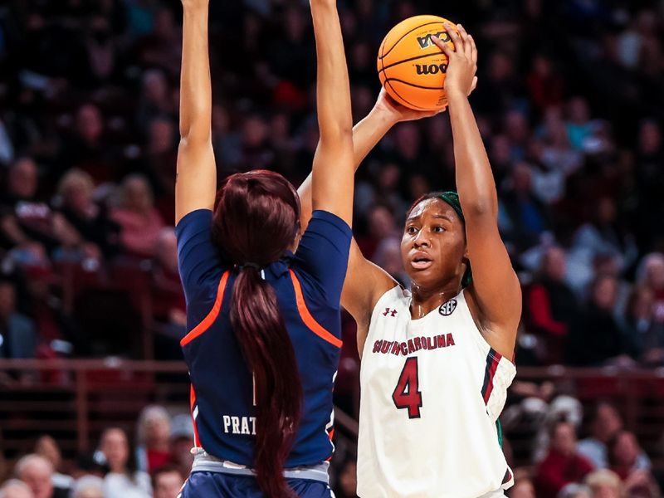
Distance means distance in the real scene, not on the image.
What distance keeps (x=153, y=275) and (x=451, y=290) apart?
32.9ft

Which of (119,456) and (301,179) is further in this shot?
(301,179)

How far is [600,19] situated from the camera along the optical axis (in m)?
28.6

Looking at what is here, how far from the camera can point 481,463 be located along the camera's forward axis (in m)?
6.72

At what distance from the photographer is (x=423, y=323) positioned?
7.10 meters

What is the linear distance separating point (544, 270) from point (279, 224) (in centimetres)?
1474

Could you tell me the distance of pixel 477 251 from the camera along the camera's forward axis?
6.75 m

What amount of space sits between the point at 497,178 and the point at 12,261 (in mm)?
8136

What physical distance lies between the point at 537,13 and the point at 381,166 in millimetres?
6661

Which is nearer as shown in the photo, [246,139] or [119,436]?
[119,436]

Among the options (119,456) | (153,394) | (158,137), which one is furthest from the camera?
(158,137)

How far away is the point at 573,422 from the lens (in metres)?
17.2

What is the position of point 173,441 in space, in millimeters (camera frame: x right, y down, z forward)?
(-1171, 1429, 14751)

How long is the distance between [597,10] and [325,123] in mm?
23542

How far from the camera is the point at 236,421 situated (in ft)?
17.9

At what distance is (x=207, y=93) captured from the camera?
574 cm

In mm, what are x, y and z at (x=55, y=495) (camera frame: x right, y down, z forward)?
(-1892, 1687, 13612)

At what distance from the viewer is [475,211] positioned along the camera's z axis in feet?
22.1

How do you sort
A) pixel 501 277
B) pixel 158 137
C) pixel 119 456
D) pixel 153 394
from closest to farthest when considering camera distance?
pixel 501 277, pixel 119 456, pixel 153 394, pixel 158 137

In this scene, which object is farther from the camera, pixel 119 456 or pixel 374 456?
pixel 119 456

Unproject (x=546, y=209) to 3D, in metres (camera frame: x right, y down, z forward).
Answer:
(2.45, -0.45, 22.78)

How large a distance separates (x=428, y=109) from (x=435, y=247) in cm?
60

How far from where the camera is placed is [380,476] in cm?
692
